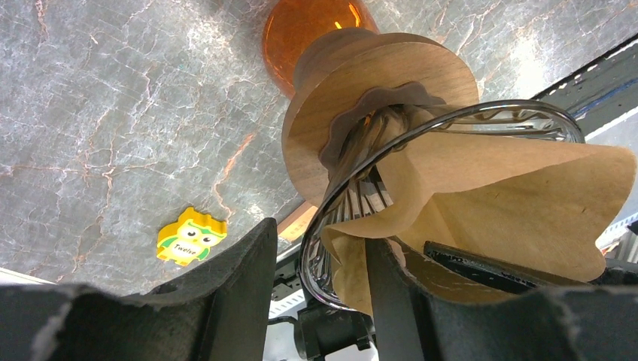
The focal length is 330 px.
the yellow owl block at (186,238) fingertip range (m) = 0.246
